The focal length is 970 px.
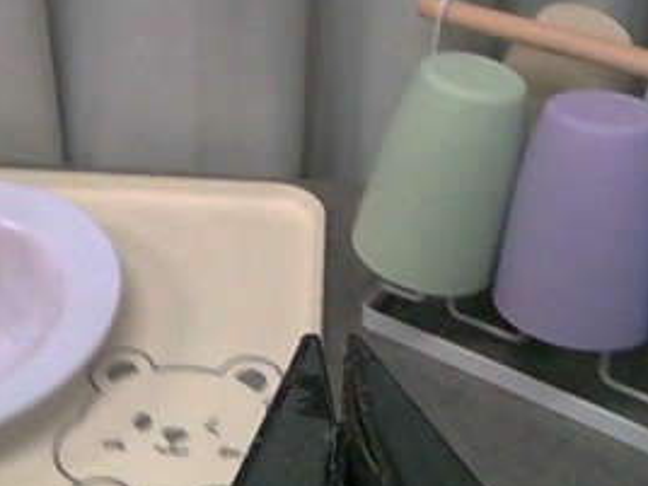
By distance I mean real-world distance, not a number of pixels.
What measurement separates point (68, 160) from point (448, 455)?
65.1 cm

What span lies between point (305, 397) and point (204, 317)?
0.474m

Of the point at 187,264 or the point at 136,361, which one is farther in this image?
the point at 187,264

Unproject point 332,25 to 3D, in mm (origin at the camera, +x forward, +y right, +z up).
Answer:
(647, 5, 148)

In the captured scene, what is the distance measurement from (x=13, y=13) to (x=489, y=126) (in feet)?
1.108

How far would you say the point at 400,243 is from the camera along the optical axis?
0.488 meters

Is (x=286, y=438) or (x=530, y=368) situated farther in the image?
(x=530, y=368)

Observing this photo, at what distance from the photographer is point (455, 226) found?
0.476m

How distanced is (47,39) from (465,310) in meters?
0.329

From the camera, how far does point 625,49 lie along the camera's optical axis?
0.478m

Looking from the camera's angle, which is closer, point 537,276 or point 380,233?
point 537,276

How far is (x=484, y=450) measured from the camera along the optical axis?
1.622ft

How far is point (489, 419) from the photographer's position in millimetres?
511

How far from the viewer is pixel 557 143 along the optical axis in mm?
441

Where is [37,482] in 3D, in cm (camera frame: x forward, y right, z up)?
(45.5, -13.5, -11.2)

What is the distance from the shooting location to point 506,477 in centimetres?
48.2

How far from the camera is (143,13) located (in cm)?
61.6

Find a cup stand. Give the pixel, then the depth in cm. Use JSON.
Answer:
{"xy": [591, 397], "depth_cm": 51.1}
